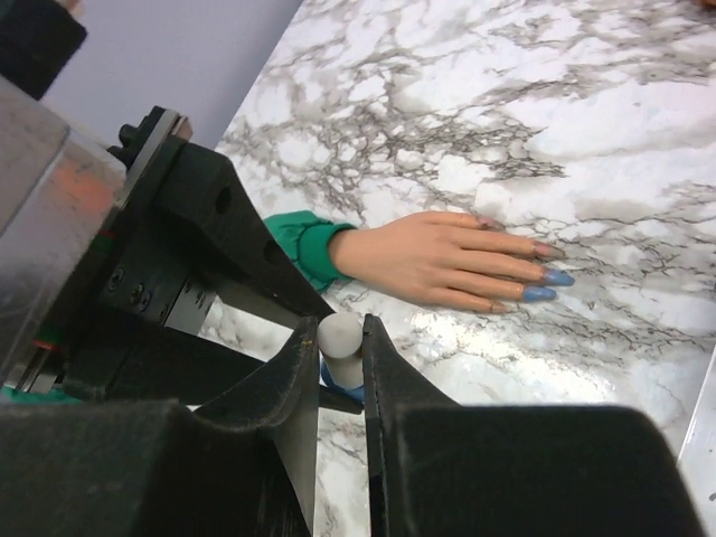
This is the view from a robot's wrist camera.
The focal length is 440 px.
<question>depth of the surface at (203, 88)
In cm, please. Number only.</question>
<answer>71.2</answer>
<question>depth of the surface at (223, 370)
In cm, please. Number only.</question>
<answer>13.5</answer>
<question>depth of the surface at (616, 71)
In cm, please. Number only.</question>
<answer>38.6</answer>
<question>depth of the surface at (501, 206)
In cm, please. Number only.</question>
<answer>39.5</answer>
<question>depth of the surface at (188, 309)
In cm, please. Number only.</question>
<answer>16.4</answer>
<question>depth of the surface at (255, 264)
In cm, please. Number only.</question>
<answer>14.1</answer>
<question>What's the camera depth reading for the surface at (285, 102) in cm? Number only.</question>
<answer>65.4</answer>
